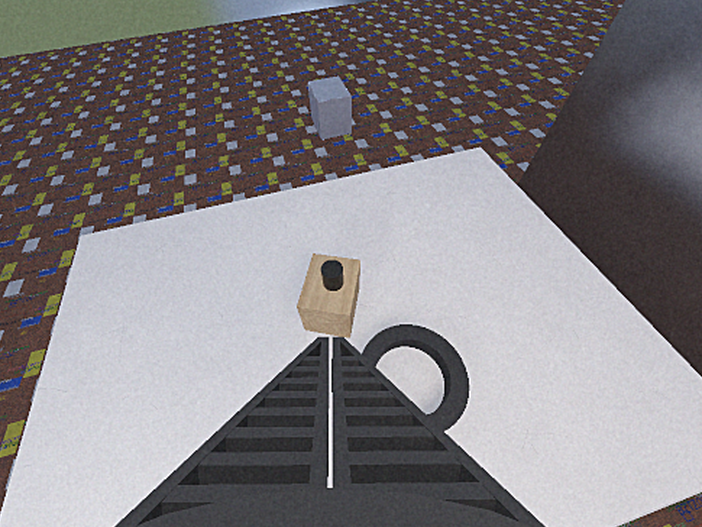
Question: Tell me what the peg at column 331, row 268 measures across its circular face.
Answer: 2.3 cm

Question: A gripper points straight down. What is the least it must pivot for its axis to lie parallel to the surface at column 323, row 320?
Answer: 0 degrees

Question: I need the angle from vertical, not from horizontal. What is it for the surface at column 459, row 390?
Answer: 90 degrees

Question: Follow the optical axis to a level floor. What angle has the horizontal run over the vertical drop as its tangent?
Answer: 35 degrees

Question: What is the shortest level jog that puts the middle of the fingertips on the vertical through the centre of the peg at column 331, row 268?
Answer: 12.8 cm

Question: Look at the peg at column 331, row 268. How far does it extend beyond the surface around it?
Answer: 2.7 cm

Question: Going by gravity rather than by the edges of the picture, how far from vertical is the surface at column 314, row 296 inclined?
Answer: 90 degrees

